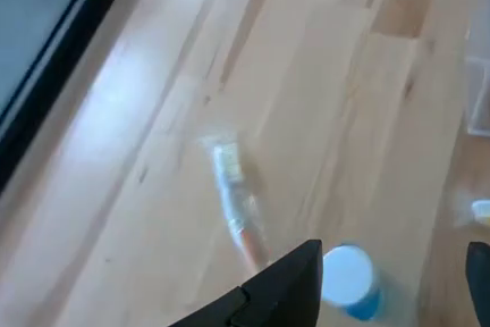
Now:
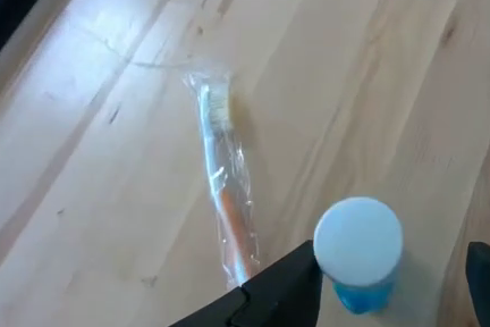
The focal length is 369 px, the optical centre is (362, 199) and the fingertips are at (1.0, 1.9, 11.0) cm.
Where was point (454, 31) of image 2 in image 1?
[413, 85]
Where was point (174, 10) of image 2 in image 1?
[183, 82]
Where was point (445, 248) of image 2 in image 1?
[417, 262]
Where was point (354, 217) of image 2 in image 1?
[341, 260]
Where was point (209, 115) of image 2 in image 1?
[224, 171]
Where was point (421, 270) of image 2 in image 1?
[400, 282]
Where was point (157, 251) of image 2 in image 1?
[192, 283]
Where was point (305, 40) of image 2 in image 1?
[295, 100]
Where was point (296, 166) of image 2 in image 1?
[298, 205]
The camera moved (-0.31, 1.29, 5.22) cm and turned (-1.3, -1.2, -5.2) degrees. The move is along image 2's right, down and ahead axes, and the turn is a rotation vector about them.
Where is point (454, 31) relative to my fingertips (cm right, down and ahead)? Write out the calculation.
Match in image 1: (413, 85)
Lens distortion: small
With the camera's turn undone = (413, 85) rotated by (1.3, 1.2, 5.2) degrees = (432, 81)
Parallax in y = 81 - 31 = 50 px
Pixels from centre = 81 - 199 = -118 px
Depth = (focal length · move down - pixels from centre · move ahead) / parallax = (369 · 1.29 - (-118) · 5.22) / 50 = (476.01 - (-615.96)) / 50 = 1091.97 / 50 = 21.8 cm
Right of the camera = (x - centre x) · depth / focal length = (454 - 362) · 21.8 / 369 = 5.4 cm
Down from the camera = (y - centre y) · depth / focal length = (31 - 199) · 21.8 / 369 = -9.9 cm
Offset = (right, down, depth) - fingertips = (5.4, -9.9, 21.8) - (1.0, 1.9, 11.0) = (4.4, -11.8, 10.8) cm
Between the fingers? no
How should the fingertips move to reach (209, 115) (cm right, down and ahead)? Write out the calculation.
Match in image 1: (224, 171)
Lens distortion: small
With the camera's turn undone = (224, 171) rotated by (1.3, 1.2, 5.2) degrees = (236, 151)
Parallax in y = 151 - 115 = 36 px
Pixels from centre = 151 - 199 = -48 px
Depth = (focal length · move down - pixels from centre · move ahead) / parallax = (369 · 1.29 - (-48) · 5.22) / 36 = (476.01 - (-250.56)) / 36 = 726.57 / 36 = 20.2 cm
Right of the camera = (x - centre x) · depth / focal length = (209 - 362) · 20.2 / 369 = -8.4 cm
Down from the camera = (y - centre y) · depth / focal length = (115 - 199) · 20.2 / 369 = -4.6 cm
Offset = (right, down, depth) - fingertips = (-8.4, -4.6, 20.2) - (1.0, 1.9, 11.0) = (-9.4, -6.5, 9.2) cm
Between the fingers? no
